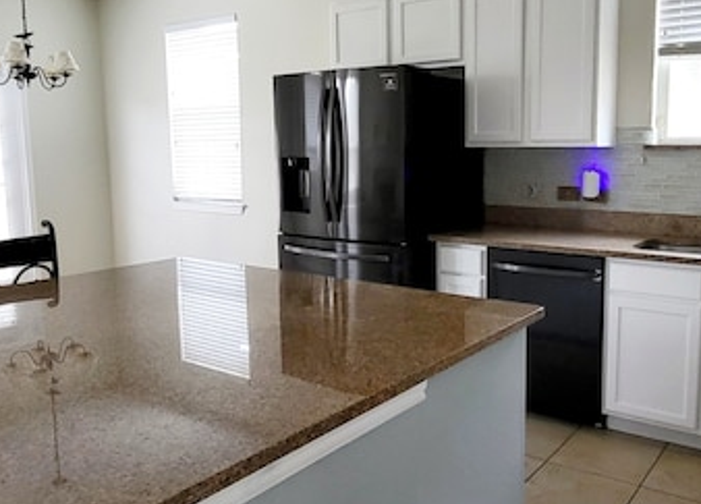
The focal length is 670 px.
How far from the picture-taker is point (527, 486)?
261 cm

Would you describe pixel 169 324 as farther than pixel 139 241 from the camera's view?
No

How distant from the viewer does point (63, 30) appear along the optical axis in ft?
18.9

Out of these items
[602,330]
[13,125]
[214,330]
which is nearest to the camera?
[214,330]

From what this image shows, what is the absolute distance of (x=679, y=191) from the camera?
10.3ft

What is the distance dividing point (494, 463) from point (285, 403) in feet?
2.83

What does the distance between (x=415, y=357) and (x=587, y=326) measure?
5.84ft

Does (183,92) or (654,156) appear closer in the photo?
(654,156)

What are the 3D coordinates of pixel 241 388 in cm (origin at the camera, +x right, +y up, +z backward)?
(-20, -25, -129)

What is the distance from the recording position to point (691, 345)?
8.79 feet

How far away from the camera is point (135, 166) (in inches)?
233

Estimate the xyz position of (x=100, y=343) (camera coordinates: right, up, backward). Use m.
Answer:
(-0.57, -0.21, -1.63)

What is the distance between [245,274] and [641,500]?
5.59 ft

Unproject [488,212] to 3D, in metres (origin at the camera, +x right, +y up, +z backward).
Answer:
(0.82, 0.23, -3.87)

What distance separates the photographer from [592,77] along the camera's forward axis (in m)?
3.07

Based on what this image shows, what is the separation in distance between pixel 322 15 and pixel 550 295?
2579mm

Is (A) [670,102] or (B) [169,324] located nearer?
(B) [169,324]

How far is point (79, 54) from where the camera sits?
5.89 m

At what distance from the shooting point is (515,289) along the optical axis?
3.14 metres

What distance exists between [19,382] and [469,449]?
3.38ft

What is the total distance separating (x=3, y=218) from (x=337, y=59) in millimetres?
3168

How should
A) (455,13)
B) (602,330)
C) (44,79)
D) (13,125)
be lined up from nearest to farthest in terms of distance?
1. (602,330)
2. (455,13)
3. (44,79)
4. (13,125)

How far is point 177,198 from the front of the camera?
18.5 ft
